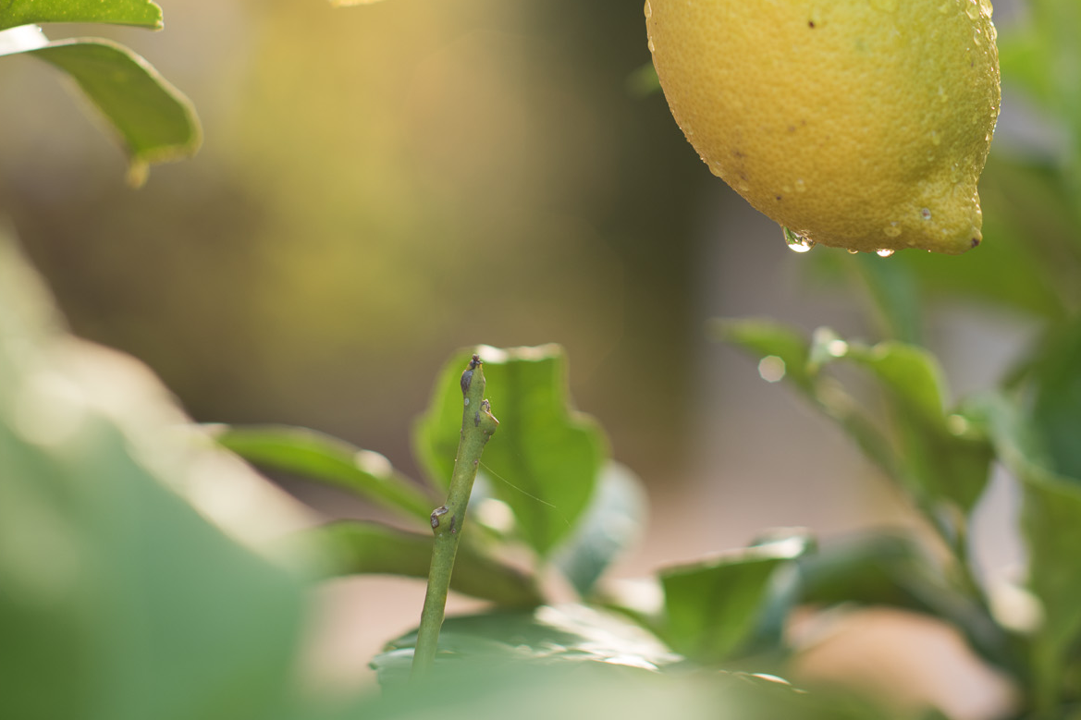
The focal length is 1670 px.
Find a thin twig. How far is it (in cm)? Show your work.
Pixel: (452, 513)
Endpoints: (415, 676), (482, 361)
Size in the image = sqrt((482 - 415)^2 + (676 - 361)^2) = 322 px
Physical size: about 5.8 cm
Distance from the camera = focal length * physical size / size in the image = 1670 * 5.8 / 322 = 30.1 cm
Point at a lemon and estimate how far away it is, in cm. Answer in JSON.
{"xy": [828, 45], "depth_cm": 32.2}
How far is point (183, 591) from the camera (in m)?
0.195
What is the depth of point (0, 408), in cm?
18.8
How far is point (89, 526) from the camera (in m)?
0.194
